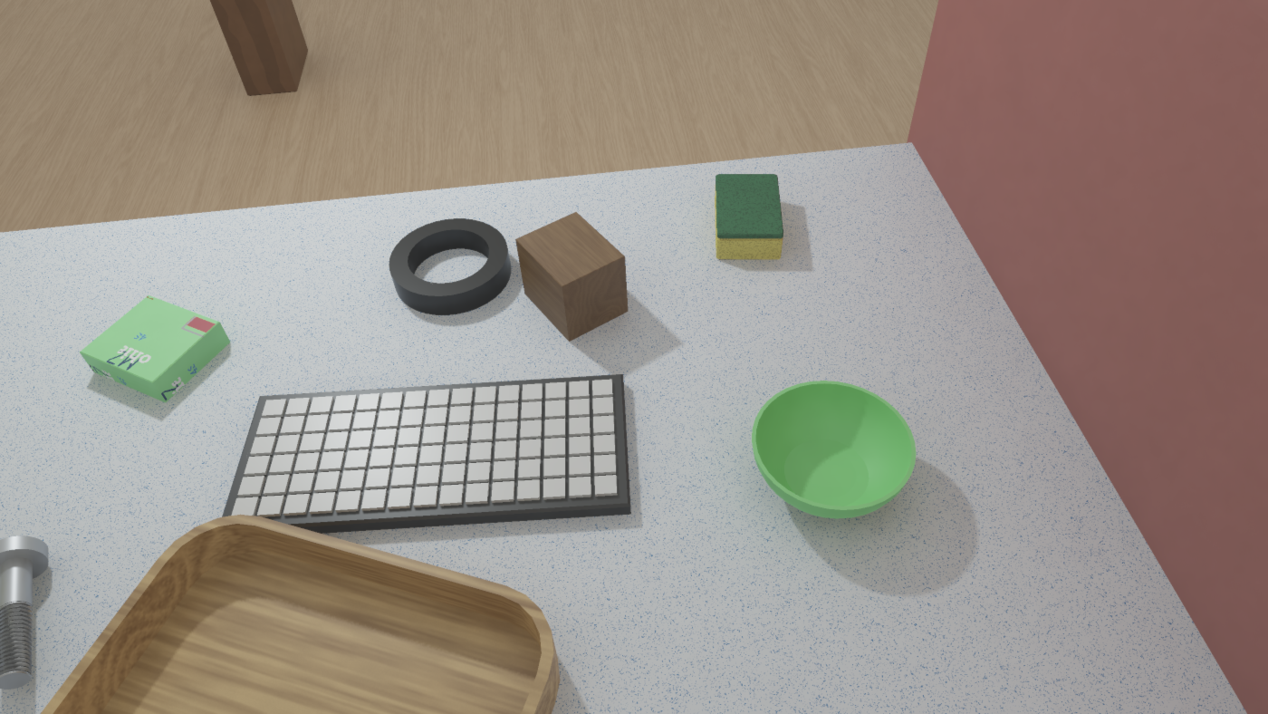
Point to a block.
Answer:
[573, 275]

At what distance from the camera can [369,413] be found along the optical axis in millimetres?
707

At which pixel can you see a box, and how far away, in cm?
(156, 348), 75.1 cm

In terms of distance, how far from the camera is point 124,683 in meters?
0.58

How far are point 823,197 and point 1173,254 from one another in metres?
0.39

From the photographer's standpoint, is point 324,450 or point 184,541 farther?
point 324,450

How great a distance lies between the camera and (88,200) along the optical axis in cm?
195.9

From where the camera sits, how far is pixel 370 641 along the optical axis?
1.936 feet

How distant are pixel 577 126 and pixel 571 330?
1426 mm

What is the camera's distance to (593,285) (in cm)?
75.1

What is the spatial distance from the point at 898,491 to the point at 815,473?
7.5 cm

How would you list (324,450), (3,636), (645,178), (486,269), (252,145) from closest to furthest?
(3,636), (324,450), (486,269), (645,178), (252,145)

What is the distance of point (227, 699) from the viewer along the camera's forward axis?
0.57 metres

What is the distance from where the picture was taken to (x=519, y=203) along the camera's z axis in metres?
0.92

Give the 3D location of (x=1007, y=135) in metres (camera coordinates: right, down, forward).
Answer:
(0.319, -0.189, 0.755)

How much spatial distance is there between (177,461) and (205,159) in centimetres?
158.8

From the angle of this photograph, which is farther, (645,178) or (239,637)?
(645,178)

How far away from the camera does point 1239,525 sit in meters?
0.53

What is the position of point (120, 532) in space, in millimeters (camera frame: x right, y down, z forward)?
(-383, 131, 659)
